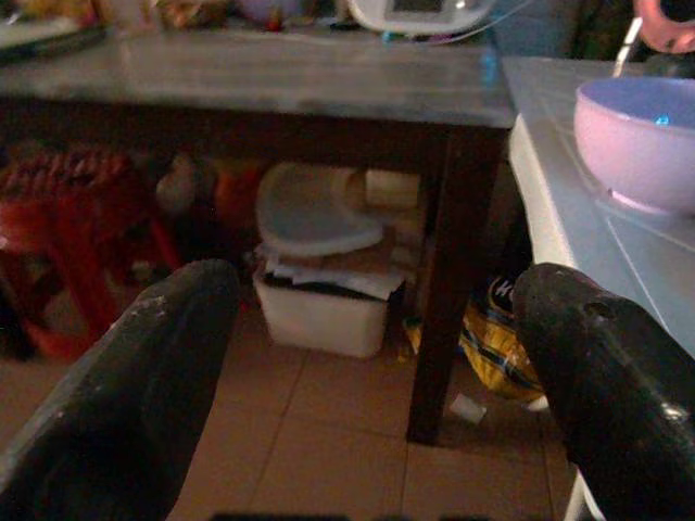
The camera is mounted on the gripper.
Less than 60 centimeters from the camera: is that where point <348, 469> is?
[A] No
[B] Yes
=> A
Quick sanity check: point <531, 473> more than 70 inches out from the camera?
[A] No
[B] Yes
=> A
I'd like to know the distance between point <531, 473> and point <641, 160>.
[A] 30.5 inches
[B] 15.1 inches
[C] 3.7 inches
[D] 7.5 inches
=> A
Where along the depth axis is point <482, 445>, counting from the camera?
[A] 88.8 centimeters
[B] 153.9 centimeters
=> A
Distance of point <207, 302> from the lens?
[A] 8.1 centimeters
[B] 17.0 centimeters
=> A
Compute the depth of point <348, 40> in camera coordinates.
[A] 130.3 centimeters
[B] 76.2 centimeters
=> B
